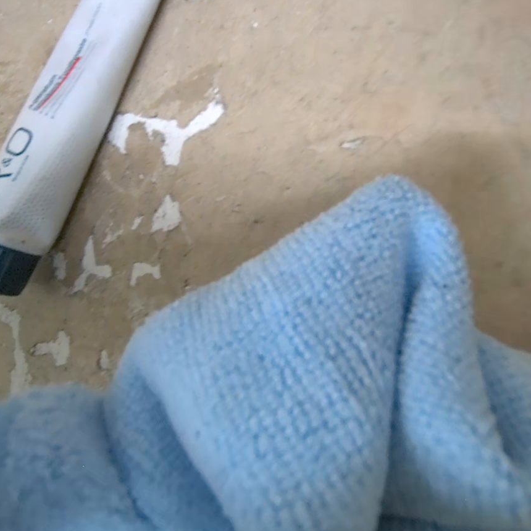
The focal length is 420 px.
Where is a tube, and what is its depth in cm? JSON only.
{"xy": [63, 105], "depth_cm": 17.2}
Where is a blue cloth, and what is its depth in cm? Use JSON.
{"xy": [288, 421], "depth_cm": 6.8}
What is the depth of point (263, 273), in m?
0.081
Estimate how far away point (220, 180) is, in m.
0.157
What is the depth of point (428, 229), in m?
0.083
